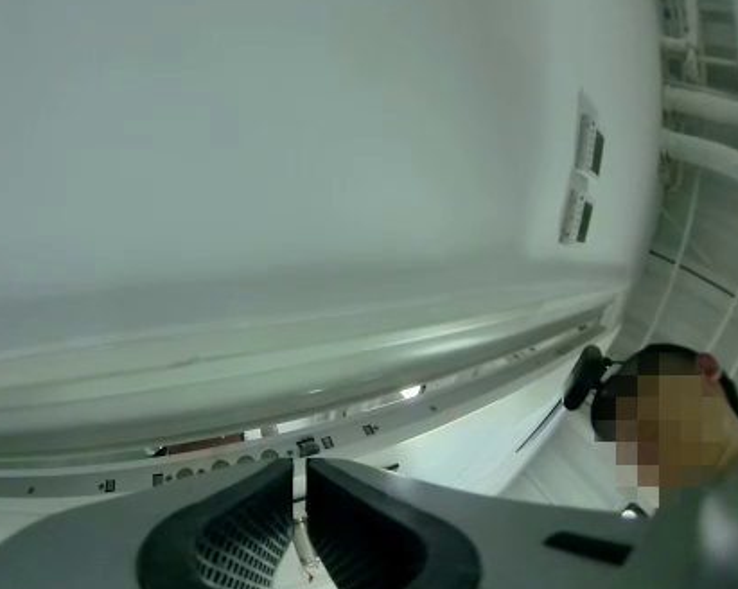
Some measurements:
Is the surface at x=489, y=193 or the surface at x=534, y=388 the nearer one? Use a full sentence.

Looking at the surface at x=489, y=193 and the surface at x=534, y=388, what sits nearer the lens is the surface at x=489, y=193.

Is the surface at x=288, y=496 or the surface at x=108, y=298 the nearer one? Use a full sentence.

Looking at the surface at x=288, y=496 and the surface at x=108, y=298, what sits nearer the lens is the surface at x=288, y=496.

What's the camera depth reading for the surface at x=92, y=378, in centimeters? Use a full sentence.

In this image, the depth of the surface at x=92, y=378 is roughly 12.8 cm.

